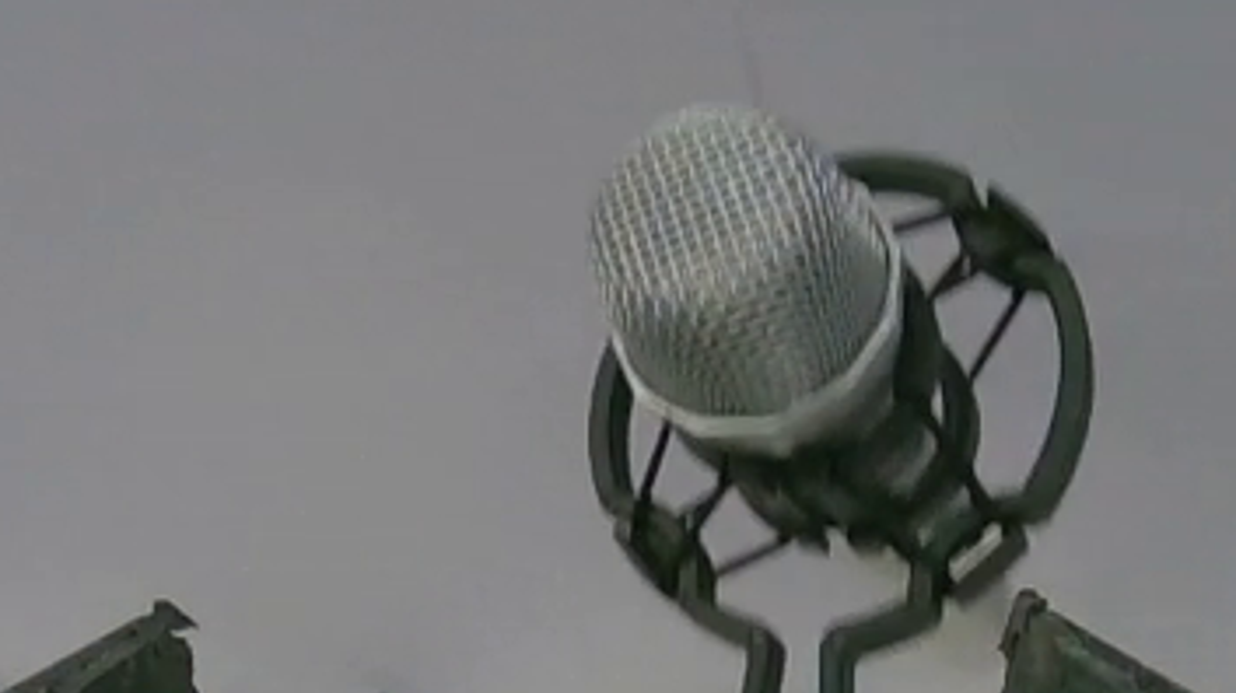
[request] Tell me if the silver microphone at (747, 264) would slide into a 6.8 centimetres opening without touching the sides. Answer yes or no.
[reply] Yes.
